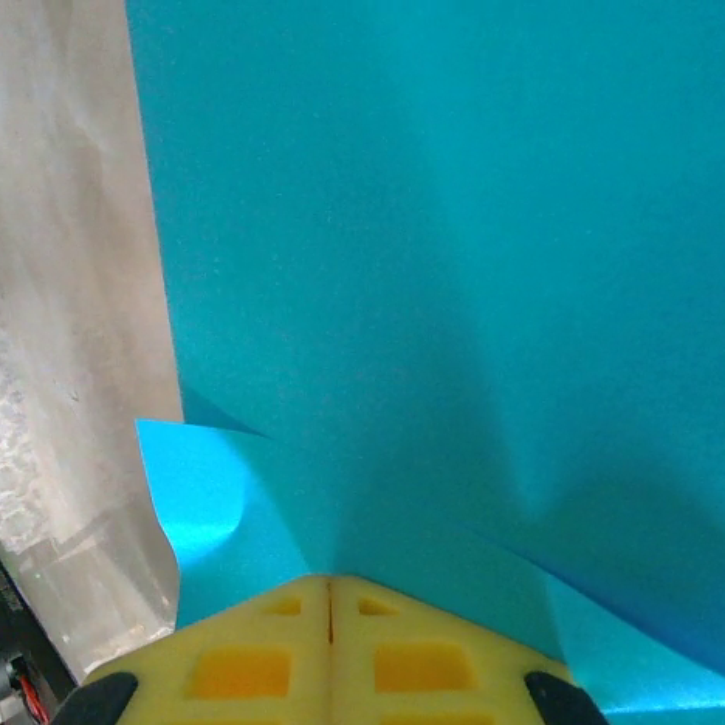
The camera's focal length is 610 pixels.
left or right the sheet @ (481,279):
Right
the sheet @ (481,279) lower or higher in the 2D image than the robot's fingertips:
Higher
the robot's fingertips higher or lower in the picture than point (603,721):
Higher
